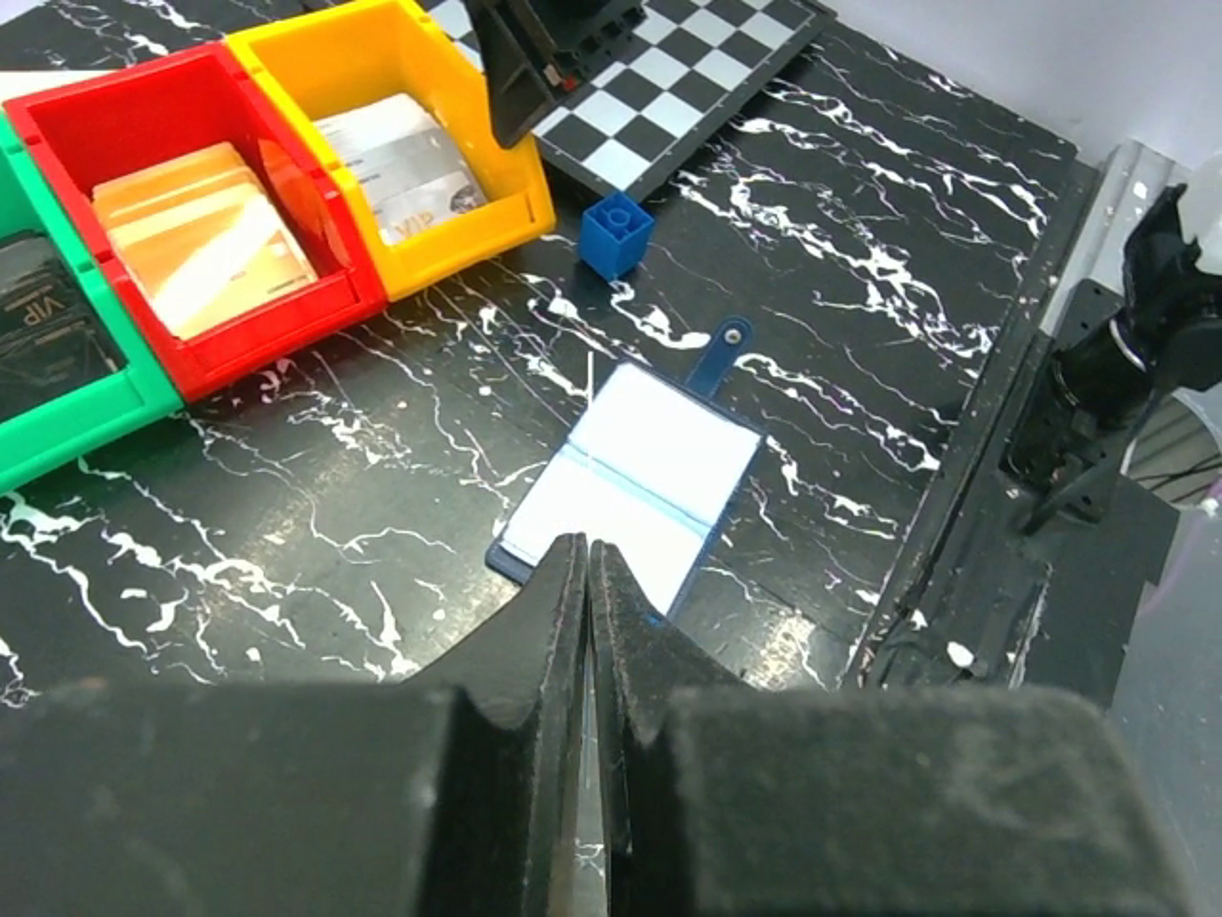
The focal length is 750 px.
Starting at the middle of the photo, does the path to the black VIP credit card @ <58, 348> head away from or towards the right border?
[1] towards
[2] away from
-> 2
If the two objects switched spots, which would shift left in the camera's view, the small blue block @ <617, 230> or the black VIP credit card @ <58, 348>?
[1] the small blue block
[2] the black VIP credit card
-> 1
